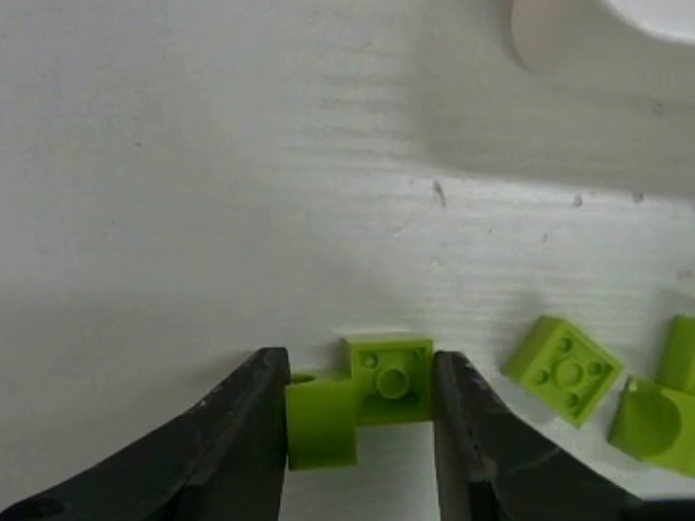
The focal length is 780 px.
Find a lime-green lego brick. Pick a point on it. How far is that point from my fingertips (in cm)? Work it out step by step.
Where the fingertips would meet: pixel (373, 367), depth ≈ 14.9 cm
Lime-green lego brick: pixel (563, 370), depth ≈ 15.4 cm
Ahead = object depth - fingertip depth = 15.4 - 14.9 = 0.5 cm
Right of the fingertips ≈ 3.8 cm
Down from the fingertips ≈ 0.1 cm
Straight-line distance = √(ahead² + right² + down²) = √(0.5² + 3.8² + 0.1²) = 3.8 cm
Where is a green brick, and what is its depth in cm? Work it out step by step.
Pixel: (664, 425)
Edge pixels: (651, 462), (674, 390)
Span in the image = √((674 - 651)² + (462 - 390)²) = 76 px
Actual span ≈ 1.5 cm
Depth = focal length × actual span / span in the image = 780 × 1.5 / 76 = 15.4 cm
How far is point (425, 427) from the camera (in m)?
0.160
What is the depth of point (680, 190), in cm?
16.7
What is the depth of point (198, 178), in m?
0.151
